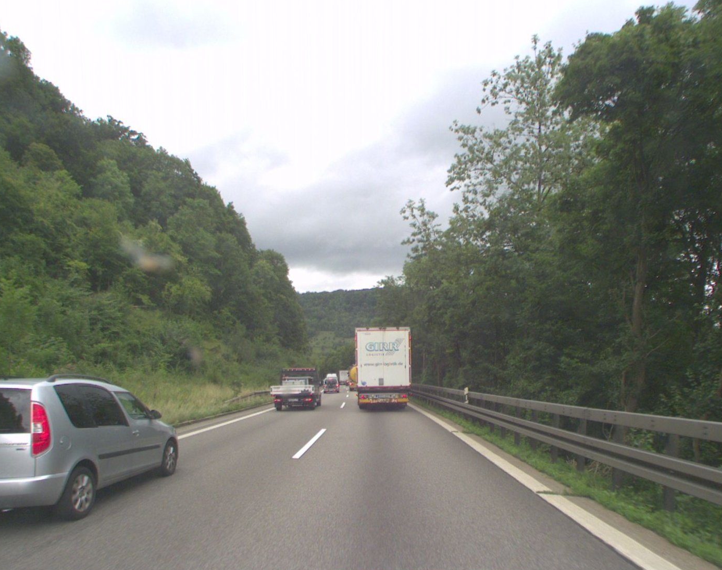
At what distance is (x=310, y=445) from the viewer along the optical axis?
11.3 metres

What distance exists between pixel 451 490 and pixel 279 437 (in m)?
7.73

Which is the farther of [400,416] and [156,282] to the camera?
[156,282]

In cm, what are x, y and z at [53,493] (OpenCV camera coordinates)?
(-317, 211, 496)

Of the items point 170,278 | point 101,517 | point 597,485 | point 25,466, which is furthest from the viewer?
point 170,278

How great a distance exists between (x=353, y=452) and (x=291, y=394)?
555 inches

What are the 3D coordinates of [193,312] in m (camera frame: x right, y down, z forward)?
(-24.43, 4.18, 74.65)

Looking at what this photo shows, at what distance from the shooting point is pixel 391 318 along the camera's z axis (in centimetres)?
7018

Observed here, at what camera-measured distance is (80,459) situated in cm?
552

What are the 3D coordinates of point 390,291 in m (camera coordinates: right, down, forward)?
(4.24, 1.15, 71.46)

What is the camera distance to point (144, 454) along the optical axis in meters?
7.10

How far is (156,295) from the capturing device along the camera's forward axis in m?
69.3

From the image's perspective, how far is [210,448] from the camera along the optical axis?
10.9 meters

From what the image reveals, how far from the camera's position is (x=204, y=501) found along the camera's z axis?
606cm

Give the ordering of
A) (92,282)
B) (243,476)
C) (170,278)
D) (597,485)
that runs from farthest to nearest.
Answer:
(170,278)
(92,282)
(243,476)
(597,485)

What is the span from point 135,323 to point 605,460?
53651mm

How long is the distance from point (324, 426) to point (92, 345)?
110ft

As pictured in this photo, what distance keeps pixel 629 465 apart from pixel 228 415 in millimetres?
19053

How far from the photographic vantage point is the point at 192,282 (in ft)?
204

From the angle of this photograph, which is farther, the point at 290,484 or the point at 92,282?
the point at 92,282

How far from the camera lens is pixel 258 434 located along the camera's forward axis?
13898 millimetres

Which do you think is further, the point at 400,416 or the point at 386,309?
the point at 386,309

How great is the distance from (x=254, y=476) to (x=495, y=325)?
2990 cm
